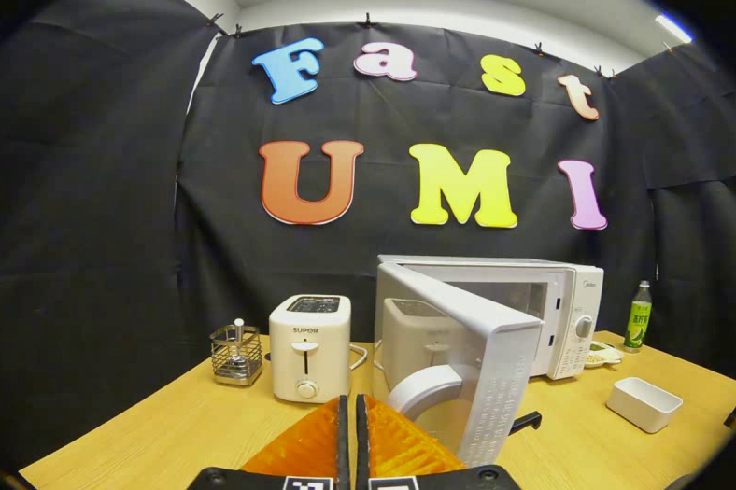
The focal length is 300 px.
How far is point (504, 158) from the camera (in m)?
0.806
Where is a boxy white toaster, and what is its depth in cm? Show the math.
Position in the image: (309, 318)
Edges: (271, 348), (348, 348)
Span in pixels = 348 - 271 = 77 px
Physical span ≈ 10.7 cm
Depth = focal length × physical span / span in pixels = 300 × 10.7 / 77 = 41.7 cm
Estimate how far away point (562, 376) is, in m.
0.404
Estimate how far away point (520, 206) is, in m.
0.806
